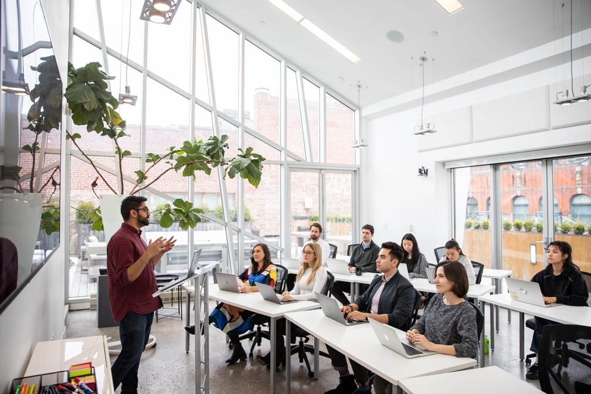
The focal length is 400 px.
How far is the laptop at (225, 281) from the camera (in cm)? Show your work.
Edges: (216, 282), (237, 282)
True span: about 23.2 cm
Apparent span = 237 - 216 = 21 px
Depth = focal length * true span / apparent span = 400 * 23.2 / 21 = 441.9 cm
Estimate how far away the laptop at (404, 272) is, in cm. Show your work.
Edges: (403, 263), (407, 279)
True span: about 21.2 cm
Apparent span = sqrt((407 - 403)^2 + (279 - 263)^2) = 16 px
Depth = focal length * true span / apparent span = 400 * 21.2 / 16 = 530.0 cm
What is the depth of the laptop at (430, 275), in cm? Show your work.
Edges: (431, 265), (430, 283)
True span: about 22.4 cm
Apparent span = sqrt((431 - 430)^2 + (283 - 265)^2) = 18 px
Depth = focal length * true span / apparent span = 400 * 22.4 / 18 = 497.8 cm
